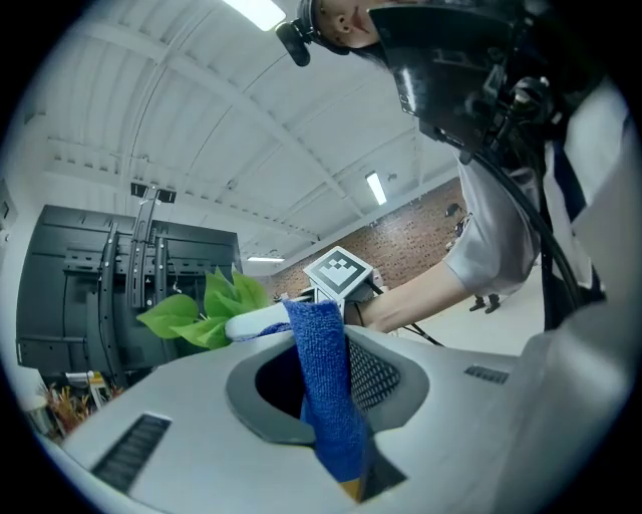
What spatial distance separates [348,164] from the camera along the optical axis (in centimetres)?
225.9

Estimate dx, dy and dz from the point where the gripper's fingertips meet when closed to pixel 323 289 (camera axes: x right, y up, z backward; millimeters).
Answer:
(-6, 16, -52)

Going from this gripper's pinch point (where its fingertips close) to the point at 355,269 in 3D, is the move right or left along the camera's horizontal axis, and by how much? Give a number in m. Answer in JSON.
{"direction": "right", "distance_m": 0.032}

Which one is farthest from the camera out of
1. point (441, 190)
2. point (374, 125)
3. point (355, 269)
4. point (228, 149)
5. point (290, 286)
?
point (290, 286)

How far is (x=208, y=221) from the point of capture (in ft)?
7.32

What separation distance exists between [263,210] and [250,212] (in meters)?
0.25

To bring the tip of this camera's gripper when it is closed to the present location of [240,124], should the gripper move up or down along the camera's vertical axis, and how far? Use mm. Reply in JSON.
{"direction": "up", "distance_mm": 1500}

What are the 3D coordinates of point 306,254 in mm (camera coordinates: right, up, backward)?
(-399, 23, -3891)

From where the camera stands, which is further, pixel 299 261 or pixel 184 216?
pixel 299 261

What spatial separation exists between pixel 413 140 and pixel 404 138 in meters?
0.22

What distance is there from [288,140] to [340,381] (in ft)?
6.75

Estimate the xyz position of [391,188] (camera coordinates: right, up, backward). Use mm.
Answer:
(1575, 1517, -3067)

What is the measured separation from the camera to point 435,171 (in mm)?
2588

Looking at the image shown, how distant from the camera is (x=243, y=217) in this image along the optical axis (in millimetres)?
2491

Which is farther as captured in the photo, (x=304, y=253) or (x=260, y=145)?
(x=304, y=253)

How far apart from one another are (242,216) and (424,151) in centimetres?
350.2

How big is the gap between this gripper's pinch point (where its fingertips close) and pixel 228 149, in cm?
221.7

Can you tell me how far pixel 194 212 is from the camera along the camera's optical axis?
6.358 ft

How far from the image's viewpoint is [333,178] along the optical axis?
2.43 m

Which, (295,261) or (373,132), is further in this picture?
(295,261)

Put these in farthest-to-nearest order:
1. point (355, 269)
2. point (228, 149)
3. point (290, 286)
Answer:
point (290, 286) > point (228, 149) > point (355, 269)

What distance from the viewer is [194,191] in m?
1.72

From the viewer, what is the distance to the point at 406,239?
9.093ft

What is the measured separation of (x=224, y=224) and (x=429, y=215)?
397.6 centimetres

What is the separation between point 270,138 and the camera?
5.066 feet

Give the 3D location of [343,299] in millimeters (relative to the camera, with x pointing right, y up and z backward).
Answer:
(22, -45, -150)

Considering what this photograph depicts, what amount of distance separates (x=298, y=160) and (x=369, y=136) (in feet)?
3.70
